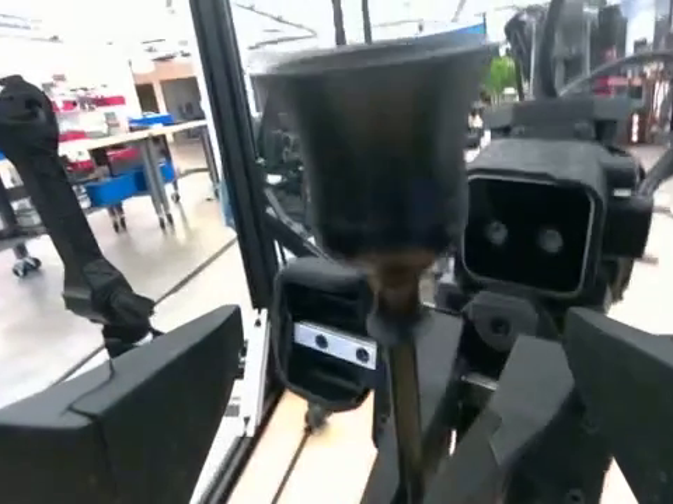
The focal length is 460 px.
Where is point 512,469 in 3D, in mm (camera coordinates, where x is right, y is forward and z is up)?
(39, 97, -48)

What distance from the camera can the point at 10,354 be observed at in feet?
8.516

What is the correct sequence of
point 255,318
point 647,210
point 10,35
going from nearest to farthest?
point 647,210
point 255,318
point 10,35

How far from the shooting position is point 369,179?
62 millimetres

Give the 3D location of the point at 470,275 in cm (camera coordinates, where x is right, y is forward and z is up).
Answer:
(4.8, 16.1, -0.8)

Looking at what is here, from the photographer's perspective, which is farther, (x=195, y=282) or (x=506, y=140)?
(x=195, y=282)

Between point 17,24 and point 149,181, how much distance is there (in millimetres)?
1941

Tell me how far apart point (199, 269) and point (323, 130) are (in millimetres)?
3485

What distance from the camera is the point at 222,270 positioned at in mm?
3332

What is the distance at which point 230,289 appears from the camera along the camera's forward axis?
2.984 metres

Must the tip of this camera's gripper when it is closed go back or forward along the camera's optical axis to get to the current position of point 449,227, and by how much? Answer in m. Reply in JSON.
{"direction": "back", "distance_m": 0.043}

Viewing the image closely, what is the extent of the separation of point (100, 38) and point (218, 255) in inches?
121.37

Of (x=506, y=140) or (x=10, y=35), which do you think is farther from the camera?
(x=10, y=35)

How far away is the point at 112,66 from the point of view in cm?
506.8

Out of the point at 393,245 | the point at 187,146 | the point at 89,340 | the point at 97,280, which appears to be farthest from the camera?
the point at 187,146

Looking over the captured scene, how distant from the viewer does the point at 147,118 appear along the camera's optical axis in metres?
4.959

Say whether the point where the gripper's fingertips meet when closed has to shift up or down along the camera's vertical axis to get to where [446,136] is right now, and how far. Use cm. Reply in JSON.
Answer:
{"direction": "up", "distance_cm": 3.3}

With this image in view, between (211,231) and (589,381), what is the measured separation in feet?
14.456

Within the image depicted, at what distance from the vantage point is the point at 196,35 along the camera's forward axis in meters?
0.492

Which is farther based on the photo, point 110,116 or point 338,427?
point 110,116

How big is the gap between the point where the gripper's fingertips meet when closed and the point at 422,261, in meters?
0.045

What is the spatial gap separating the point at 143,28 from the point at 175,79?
59.8 centimetres

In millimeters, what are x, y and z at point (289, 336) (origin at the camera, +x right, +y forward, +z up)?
(-19, 193, -35)

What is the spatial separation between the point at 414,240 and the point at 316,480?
1.471 ft

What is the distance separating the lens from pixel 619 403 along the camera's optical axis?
0.276 feet

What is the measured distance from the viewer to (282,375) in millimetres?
198

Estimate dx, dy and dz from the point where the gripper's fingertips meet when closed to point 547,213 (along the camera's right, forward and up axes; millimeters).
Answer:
(50, 32, 30)
